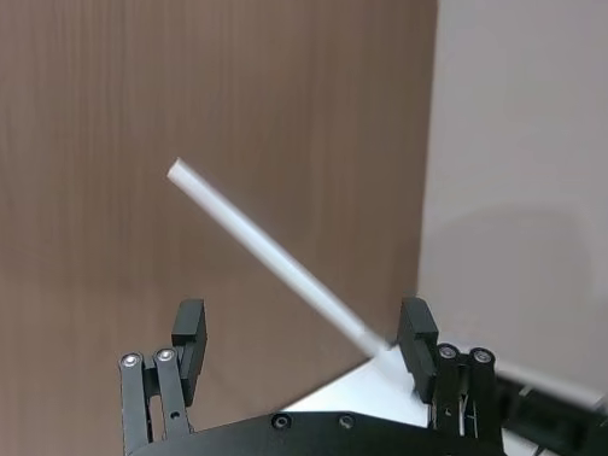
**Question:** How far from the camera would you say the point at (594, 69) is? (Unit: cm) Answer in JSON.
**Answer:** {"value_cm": 48.5}

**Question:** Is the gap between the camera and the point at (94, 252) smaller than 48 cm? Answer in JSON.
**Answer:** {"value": true}

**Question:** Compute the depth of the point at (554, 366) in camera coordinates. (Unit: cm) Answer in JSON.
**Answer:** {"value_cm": 55.6}

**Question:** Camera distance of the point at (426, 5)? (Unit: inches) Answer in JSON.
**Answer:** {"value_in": 23.1}

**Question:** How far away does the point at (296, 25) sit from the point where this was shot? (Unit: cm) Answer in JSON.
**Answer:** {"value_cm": 44.3}

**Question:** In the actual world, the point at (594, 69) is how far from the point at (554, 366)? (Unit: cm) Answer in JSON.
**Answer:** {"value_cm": 32.7}

